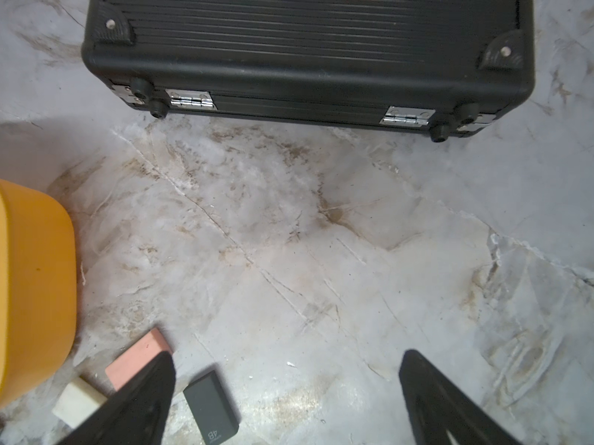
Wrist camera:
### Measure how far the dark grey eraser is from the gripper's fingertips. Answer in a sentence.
Distance is 5.3 inches.

